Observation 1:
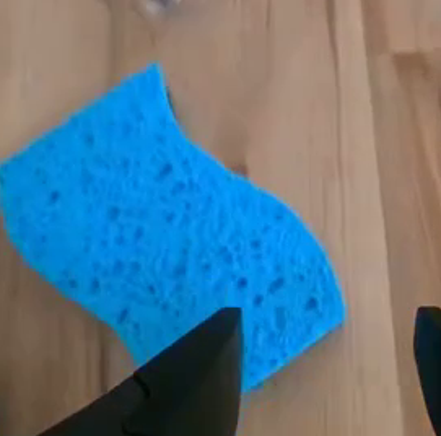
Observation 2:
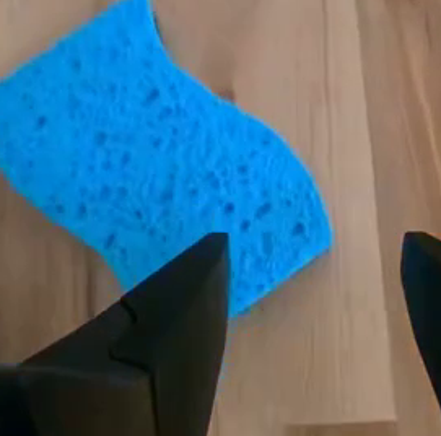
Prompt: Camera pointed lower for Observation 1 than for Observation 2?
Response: no

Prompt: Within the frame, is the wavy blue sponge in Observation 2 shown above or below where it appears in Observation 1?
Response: above

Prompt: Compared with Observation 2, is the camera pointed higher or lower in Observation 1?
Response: higher

